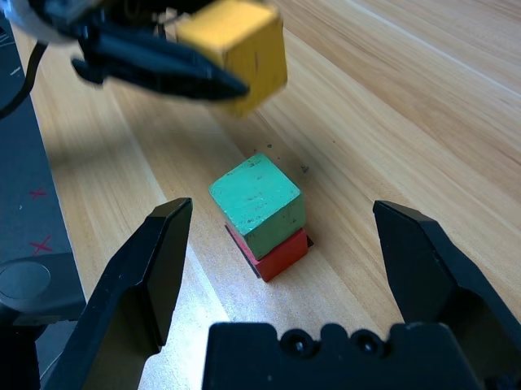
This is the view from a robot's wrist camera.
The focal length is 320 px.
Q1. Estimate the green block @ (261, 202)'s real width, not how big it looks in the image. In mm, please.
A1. That'd be about 41 mm.

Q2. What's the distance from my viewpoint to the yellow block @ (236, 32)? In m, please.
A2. 0.15 m from the camera.

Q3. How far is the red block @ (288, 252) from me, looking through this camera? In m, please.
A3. I'd estimate 0.22 m.

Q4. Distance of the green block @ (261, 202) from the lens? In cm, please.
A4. Depth: 18 cm.

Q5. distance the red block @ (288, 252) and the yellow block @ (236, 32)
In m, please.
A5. My estimate is 0.14 m.

